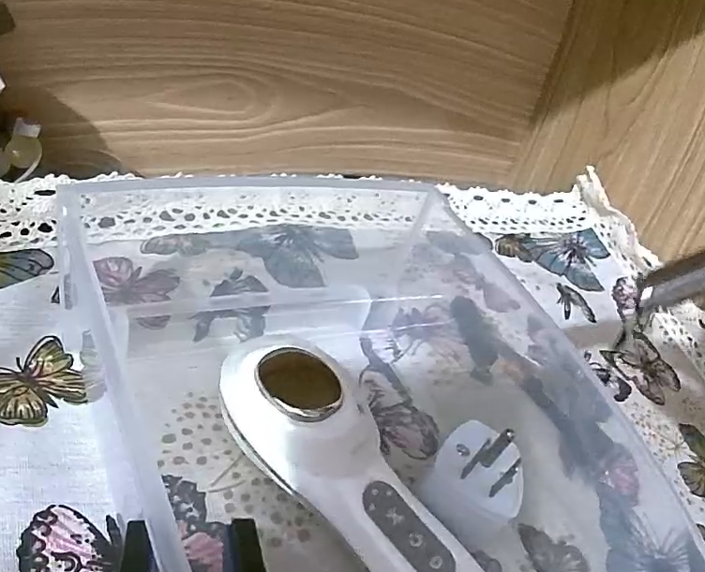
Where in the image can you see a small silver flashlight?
(702, 274)

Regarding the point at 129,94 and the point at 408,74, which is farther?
the point at 408,74

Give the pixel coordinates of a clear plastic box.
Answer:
(391, 239)

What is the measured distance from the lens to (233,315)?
25.5 centimetres

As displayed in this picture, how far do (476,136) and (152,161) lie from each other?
0.276m

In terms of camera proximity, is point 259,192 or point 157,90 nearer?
point 259,192

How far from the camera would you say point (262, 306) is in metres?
0.263

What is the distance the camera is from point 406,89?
42.6 centimetres

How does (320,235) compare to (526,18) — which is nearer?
(320,235)

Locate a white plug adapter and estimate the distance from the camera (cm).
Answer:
(475, 482), 19.4 cm

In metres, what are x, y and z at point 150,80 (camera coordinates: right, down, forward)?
(-0.116, -0.131, 0.327)

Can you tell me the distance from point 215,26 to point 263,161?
109 millimetres

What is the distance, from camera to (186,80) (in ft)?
1.113

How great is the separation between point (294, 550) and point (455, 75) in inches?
14.96

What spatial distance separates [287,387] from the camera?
0.612ft

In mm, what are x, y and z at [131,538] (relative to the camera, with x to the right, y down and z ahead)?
(-41, 48, 96)

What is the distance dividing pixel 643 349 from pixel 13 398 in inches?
15.32

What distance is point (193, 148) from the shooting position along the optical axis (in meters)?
0.370

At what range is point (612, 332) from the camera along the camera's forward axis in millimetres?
378

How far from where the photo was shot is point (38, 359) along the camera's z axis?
20.2cm
